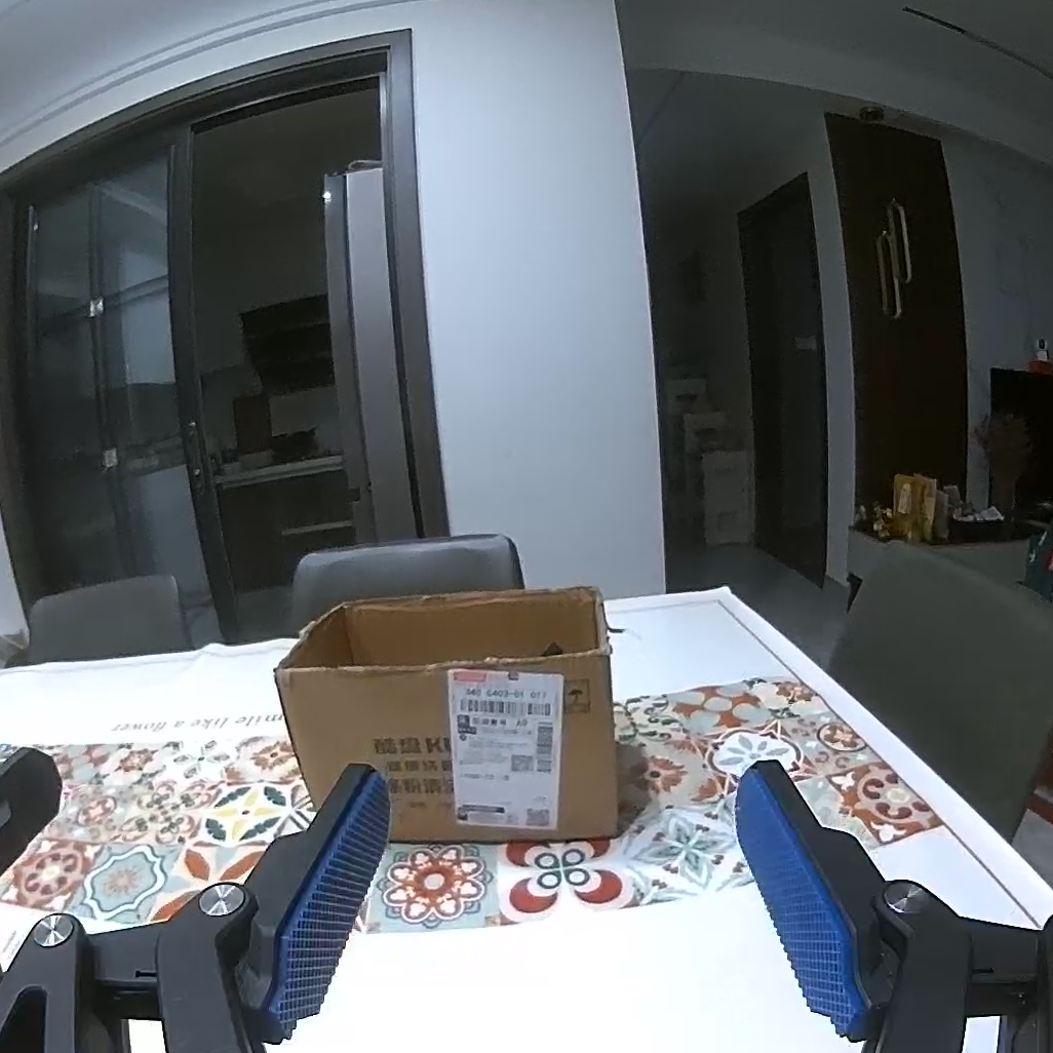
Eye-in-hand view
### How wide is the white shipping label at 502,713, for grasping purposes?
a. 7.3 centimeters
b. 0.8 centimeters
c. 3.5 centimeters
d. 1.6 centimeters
a. 7.3 centimeters

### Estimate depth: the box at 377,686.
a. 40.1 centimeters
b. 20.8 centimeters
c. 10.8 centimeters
a. 40.1 centimeters

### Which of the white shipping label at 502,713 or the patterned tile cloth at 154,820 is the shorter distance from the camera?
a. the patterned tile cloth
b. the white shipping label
b. the white shipping label

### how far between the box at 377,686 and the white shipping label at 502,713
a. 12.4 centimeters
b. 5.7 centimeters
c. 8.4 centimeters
c. 8.4 centimeters

